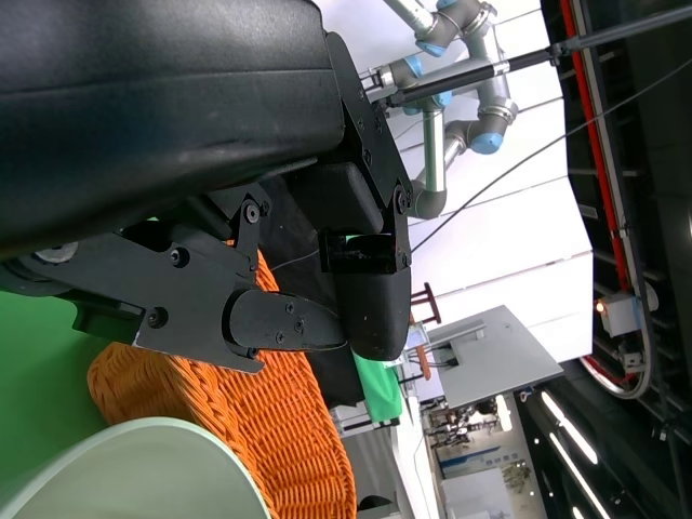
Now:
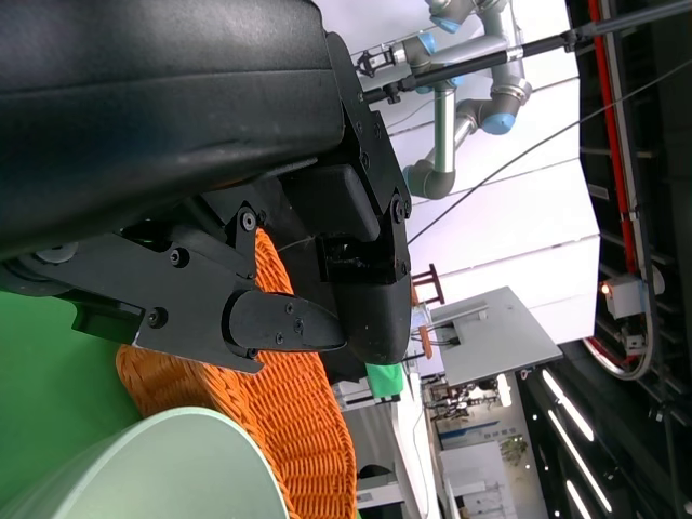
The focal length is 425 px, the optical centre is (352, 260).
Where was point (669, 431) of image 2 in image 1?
[674, 451]
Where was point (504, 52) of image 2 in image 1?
[491, 66]
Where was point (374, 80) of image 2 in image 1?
hidden
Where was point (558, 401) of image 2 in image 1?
[559, 423]
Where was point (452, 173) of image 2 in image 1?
[443, 192]
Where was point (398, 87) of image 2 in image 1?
[387, 102]
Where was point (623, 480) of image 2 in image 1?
[630, 504]
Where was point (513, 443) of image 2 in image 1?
[515, 469]
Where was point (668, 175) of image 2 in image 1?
[654, 192]
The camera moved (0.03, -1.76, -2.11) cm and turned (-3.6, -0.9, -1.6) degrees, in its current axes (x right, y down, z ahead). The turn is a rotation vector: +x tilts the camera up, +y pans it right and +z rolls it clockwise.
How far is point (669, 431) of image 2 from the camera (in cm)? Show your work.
In image 1: (674, 451)
Lens distortion: small
Corrected for the turn = (674, 451) rotated by (3.6, 0.9, 1.6) degrees = (671, 431)
Shift in x = 671 - 669 = 2 px, too small to triangulate
Depth ~ 402.3 cm
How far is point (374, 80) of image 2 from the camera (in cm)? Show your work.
In image 1: hidden, so can't triangulate
Depth ~ 143.4 cm
